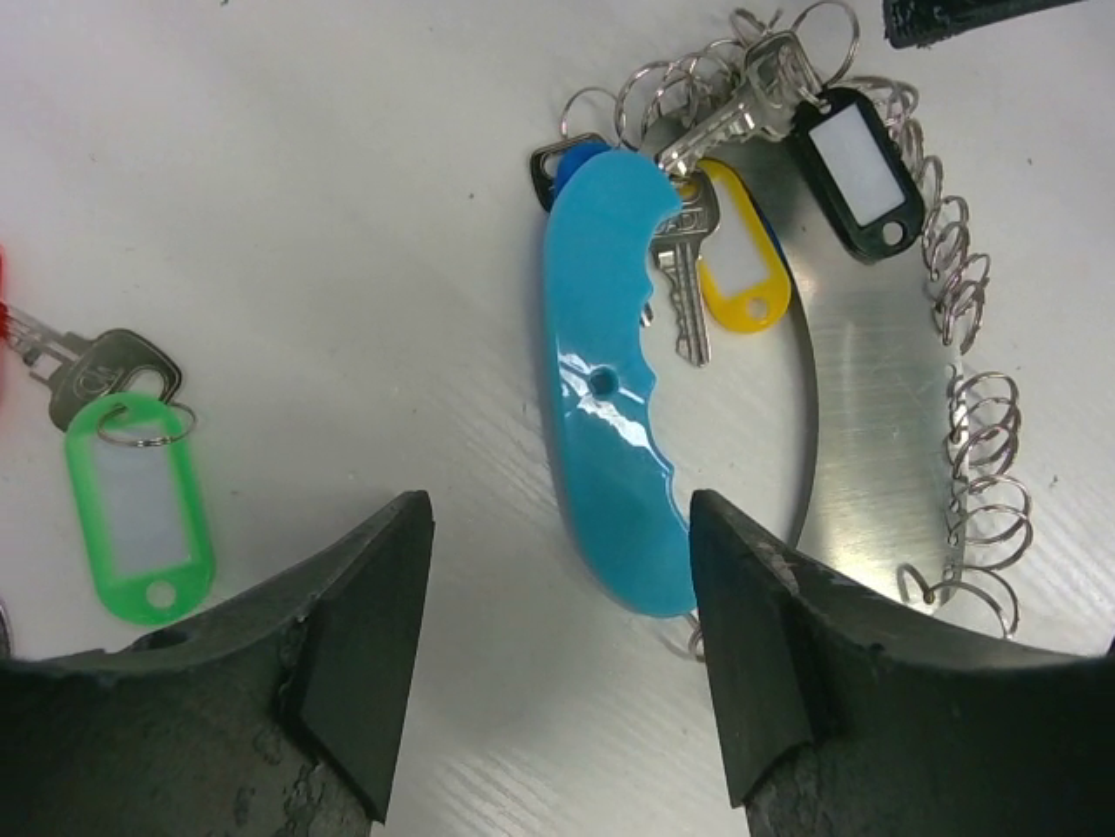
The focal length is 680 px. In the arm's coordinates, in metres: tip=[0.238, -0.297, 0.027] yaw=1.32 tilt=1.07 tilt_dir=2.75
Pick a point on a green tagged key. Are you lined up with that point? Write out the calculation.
Green tagged key: at (136, 496)
Where the gripper would land if lowered vertically: (541, 507)
Offset right in the image ≈ -0.086 m
Offset up in the image ≈ 0.003 m
Image right, in the arm's axes = (cos(yaw), sin(yaw)) = (cos(1.32), sin(1.32)) = (0.248, 0.969)
Image up, in the arm's axes = (-sin(yaw), cos(yaw)) = (-0.969, 0.248)
Move = offset right × image right + offset up × image up = -0.086 × (0.248, 0.969) + 0.003 × (-0.969, 0.248) = (-0.024, -0.083) m
Goal = tip + move = (0.238, -0.297) + (-0.024, -0.083) = (0.214, -0.380) m
Length of the move = √((-0.024)² + (-0.083)²) = 0.086 m
Lined up (within 0.02 m)? 0.086 ≥ 0.02, so no
